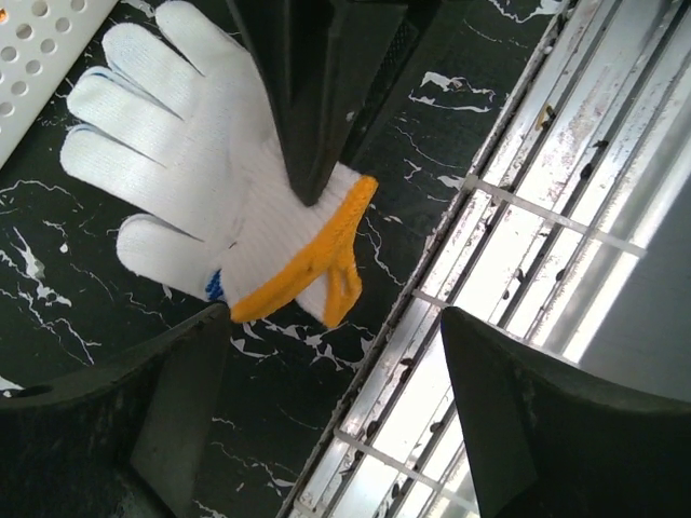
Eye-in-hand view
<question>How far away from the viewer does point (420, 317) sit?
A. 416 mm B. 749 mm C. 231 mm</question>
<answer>C</answer>
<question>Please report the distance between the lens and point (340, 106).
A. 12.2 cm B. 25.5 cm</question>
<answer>A</answer>
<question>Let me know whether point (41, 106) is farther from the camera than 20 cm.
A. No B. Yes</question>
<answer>B</answer>
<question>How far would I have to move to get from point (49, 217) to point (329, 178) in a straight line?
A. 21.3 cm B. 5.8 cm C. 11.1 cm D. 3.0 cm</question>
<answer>A</answer>
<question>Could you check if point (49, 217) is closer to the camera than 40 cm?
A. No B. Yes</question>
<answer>B</answer>
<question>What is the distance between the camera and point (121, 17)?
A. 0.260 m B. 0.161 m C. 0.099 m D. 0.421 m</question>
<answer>A</answer>
